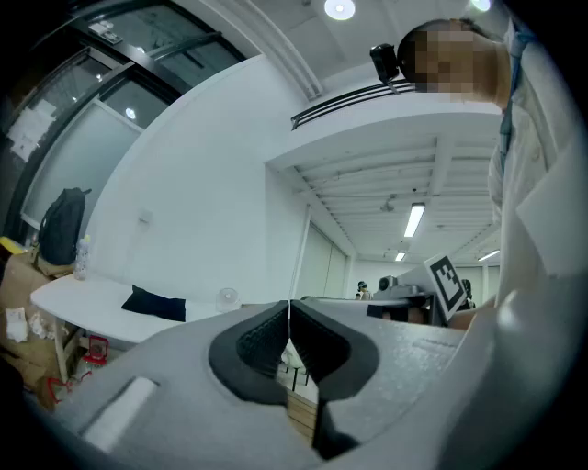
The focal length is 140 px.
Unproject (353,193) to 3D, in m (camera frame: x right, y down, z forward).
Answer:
(1.026, -0.673, 2.166)

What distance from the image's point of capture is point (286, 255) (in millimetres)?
1960

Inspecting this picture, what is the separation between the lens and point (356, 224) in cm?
307.3

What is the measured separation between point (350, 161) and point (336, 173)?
309 mm

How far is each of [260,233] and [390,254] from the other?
4.37m

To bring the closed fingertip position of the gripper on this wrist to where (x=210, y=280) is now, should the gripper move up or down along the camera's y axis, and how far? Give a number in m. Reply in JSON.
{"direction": "down", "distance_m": 0.367}

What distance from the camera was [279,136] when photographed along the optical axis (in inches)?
73.63

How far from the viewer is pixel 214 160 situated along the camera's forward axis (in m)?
1.12

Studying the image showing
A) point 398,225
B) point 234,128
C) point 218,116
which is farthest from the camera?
point 398,225

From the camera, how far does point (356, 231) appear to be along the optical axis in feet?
11.13

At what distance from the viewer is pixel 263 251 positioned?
161.4 cm

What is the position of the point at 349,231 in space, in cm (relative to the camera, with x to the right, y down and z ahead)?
(152.9, -3.9, 352.4)

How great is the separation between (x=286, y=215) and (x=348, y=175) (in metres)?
1.09

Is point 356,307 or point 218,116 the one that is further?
point 218,116

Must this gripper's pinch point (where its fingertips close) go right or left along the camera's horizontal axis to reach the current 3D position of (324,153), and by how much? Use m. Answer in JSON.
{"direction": "right", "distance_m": 0.355}

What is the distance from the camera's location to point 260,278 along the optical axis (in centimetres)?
156.3

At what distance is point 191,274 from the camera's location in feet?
3.17

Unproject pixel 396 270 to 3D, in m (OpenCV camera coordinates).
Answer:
(3.606, 1.285, 4.049)

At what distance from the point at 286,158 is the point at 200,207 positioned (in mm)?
1104

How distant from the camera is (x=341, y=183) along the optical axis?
6.701 feet

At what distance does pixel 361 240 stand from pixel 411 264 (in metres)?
2.27

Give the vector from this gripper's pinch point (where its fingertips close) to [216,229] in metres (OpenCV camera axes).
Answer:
(-0.692, -0.083, 1.056)

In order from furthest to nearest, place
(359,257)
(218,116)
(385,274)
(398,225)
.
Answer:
(359,257), (385,274), (398,225), (218,116)

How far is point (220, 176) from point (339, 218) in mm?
2556

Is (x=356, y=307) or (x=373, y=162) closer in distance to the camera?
(x=356, y=307)

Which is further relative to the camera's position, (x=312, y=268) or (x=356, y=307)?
(x=312, y=268)

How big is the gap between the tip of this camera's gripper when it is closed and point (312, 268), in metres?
2.90
